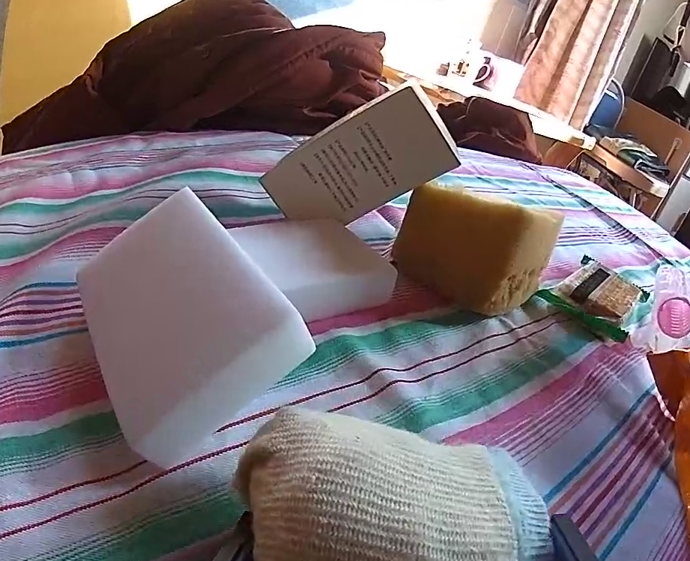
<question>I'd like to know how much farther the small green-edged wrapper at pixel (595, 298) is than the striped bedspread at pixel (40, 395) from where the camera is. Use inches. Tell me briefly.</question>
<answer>That's about 5.1 inches.</answer>
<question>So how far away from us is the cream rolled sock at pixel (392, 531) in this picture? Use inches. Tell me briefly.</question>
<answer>About 3.2 inches from the camera.</answer>
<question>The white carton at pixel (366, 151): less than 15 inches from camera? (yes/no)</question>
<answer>yes</answer>
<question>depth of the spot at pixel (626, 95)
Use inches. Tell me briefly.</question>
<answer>Its depth is about 76.2 inches.</answer>
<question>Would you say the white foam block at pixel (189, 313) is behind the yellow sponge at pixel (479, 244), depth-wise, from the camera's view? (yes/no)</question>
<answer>no</answer>
